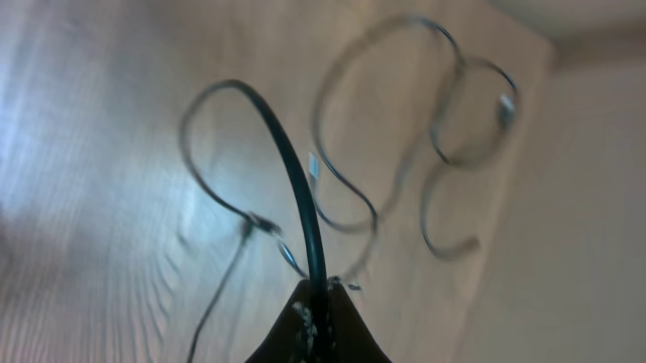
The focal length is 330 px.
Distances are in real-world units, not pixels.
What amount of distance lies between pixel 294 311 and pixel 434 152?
0.51 metres

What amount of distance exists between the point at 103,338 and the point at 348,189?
0.37 m

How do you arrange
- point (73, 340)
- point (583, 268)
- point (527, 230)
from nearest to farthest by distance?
1. point (73, 340)
2. point (583, 268)
3. point (527, 230)

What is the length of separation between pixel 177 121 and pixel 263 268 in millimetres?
225

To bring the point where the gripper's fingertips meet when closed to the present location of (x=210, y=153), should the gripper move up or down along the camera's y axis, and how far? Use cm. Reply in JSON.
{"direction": "up", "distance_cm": 6.9}

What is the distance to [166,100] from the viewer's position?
37.7 cm

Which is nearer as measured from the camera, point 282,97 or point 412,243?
point 282,97

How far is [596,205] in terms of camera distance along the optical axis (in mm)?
504

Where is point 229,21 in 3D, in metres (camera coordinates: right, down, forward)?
(-0.112, -0.191, 0.387)

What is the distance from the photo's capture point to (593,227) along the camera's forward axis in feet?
1.64

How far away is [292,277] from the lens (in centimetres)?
47.9

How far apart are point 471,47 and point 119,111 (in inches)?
20.31

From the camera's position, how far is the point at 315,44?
431mm

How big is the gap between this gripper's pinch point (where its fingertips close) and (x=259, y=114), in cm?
35.6

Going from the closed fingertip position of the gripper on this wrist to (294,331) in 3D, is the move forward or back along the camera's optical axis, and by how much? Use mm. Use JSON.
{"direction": "back", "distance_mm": 31}

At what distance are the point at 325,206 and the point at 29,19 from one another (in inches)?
15.17

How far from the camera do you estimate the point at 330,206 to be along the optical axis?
0.48 meters

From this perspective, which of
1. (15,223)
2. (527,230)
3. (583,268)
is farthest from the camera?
(527,230)

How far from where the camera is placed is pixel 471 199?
23.16 inches

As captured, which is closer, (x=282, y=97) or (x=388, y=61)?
(x=282, y=97)

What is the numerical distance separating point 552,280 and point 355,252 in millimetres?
327

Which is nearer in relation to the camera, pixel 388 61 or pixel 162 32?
pixel 162 32

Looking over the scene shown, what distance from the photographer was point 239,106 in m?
0.41

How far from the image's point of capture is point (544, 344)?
0.52 meters

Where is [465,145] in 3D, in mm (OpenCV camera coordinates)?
(243, -63, 560)

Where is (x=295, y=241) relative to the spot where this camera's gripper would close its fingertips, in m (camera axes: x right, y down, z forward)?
(-0.041, 0.051, 0.376)

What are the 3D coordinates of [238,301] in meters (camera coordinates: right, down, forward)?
(-0.119, 0.167, 0.455)
